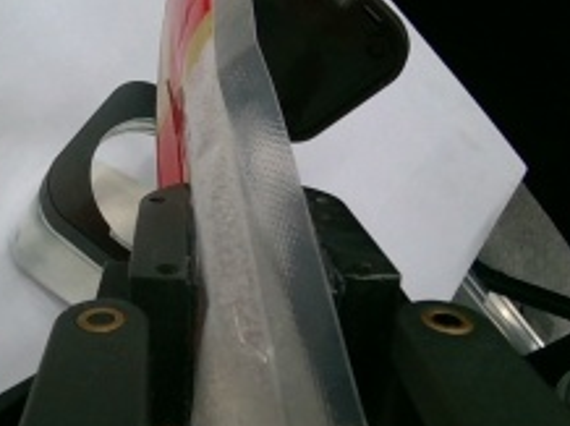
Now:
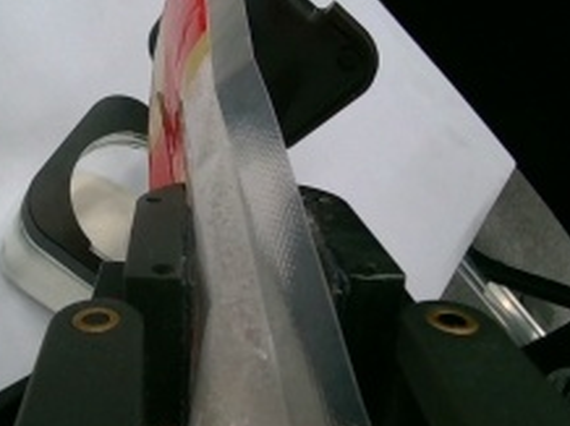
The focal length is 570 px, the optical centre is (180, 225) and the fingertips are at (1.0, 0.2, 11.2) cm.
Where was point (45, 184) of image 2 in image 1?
[65, 168]
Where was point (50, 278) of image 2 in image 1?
[67, 265]
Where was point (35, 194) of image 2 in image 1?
[54, 178]
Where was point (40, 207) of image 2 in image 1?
[60, 191]
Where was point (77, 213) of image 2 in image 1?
[96, 197]
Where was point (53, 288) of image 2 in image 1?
[69, 277]
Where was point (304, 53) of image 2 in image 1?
[331, 39]
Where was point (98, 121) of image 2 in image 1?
[117, 107]
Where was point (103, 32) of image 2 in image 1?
[121, 20]
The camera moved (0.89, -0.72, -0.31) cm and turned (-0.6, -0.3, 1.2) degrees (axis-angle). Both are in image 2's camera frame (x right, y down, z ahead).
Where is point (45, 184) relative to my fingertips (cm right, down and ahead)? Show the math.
In image 1: (65, 168)
Lens distortion: small
With the camera's turn undone = (65, 168) rotated by (0.6, 0.3, -1.2) degrees = (67, 164)
Parallax in x = 67 - 45 = 22 px
Pixels from centre = 67 - 180 = -113 px
Depth = (focal length × move right - pixels from centre × move ahead) / parallax = (570 × 0.89 - (-113) × (-0.31)) / 22 = (507.3 - 35.03) / 22 = 472.27 / 22 = 21.5 cm
Right of the camera = (x - centre x) × depth / focal length = (45 - 180) × 21.5 / 570 = -5.1 cm
Down from the camera = (y - centre y) × depth / focal length = (184 - 225) × 21.5 / 570 = -1.5 cm
Offset = (right, down, depth) - fingertips = (-5.1, -1.5, 21.5) - (1.0, 0.2, 11.2) = (-6.1, -1.7, 10.3) cm
Between the fingers? no
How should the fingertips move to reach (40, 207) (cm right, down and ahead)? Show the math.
In image 1: (60, 191)
Lens distortion: small
With the camera's turn undone = (60, 191) rotated by (0.6, 0.3, -1.2) degrees = (62, 188)
Parallax in x = 62 - 40 = 22 px
Pixels from centre = 62 - 180 = -118 px
Depth = (focal length × move right - pixels from centre × move ahead) / parallax = (570 × 0.89 - (-118) × (-0.31)) / 22 = (507.3 - 36.58) / 22 = 470.72 / 22 = 21.4 cm
Right of the camera = (x - centre x) × depth / focal length = (40 - 180) × 21.4 / 570 = -5.3 cm
Down from the camera = (y - centre y) × depth / focal length = (207 - 225) × 21.4 / 570 = -0.7 cm
Offset = (right, down, depth) - fingertips = (-5.3, -0.7, 21.4) - (1.0, 0.2, 11.2) = (-6.3, -0.9, 10.2) cm
Between the fingers? no
